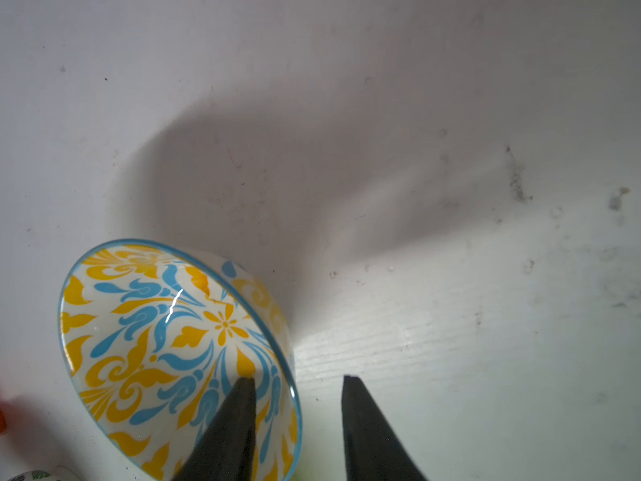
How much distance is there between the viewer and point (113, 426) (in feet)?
0.407

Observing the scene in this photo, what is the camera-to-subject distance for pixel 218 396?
140 millimetres

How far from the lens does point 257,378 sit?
140 millimetres

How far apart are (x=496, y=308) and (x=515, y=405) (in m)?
0.047

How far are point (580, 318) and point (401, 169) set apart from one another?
9.2cm

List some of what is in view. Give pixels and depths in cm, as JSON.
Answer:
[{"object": "yellow-blue patterned bowl", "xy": [161, 346], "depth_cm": 14.1}]

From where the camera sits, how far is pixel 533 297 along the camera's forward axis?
0.122m

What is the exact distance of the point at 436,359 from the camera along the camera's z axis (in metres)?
0.139

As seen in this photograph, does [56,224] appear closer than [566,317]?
No

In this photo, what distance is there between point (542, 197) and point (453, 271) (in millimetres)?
41

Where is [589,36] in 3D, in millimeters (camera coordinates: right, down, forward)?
(88, -63, 97)

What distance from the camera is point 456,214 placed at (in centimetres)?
12.0

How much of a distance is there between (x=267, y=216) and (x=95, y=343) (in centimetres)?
10.3

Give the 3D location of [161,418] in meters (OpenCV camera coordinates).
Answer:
(-0.082, 0.085, 0.132)

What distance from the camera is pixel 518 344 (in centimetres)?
12.8

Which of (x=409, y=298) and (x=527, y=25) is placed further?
(x=409, y=298)

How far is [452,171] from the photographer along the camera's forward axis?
0.116 m

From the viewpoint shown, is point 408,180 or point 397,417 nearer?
point 408,180
